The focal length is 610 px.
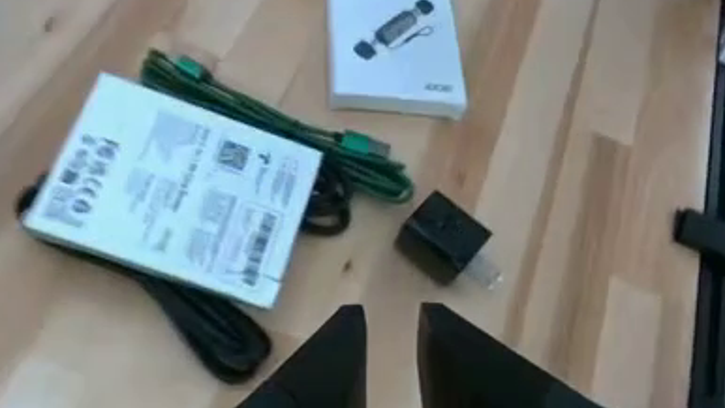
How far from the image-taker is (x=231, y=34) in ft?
1.281

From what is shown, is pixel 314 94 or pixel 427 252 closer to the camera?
pixel 427 252

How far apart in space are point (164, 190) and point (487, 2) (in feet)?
0.947

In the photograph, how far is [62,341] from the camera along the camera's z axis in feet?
0.916

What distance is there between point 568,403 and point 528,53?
1.310 feet

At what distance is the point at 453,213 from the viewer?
32.2cm

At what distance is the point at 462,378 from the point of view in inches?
3.08

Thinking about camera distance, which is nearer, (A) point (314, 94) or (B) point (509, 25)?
(A) point (314, 94)

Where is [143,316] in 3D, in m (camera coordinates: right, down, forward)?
(-0.107, 0.055, 0.293)

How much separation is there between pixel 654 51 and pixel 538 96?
4.66 inches

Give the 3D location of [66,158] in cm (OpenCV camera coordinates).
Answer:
(-13.7, -2.1, 27.6)

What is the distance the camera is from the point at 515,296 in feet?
1.117

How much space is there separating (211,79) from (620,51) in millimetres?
298

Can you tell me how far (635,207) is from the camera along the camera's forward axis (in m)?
0.389

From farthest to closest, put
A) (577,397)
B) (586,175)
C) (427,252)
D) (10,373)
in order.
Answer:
(586,175) → (427,252) → (10,373) → (577,397)

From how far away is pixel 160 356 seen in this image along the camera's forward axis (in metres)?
0.285

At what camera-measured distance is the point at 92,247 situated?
265 mm

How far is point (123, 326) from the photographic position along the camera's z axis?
0.946 ft

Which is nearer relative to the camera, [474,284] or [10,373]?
[10,373]

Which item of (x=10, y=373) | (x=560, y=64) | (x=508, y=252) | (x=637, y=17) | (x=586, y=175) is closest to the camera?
(x=10, y=373)

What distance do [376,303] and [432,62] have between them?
0.533 ft

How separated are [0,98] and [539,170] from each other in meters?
0.321

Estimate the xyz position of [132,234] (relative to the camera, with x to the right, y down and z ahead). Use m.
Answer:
(-0.104, 0.014, 0.271)
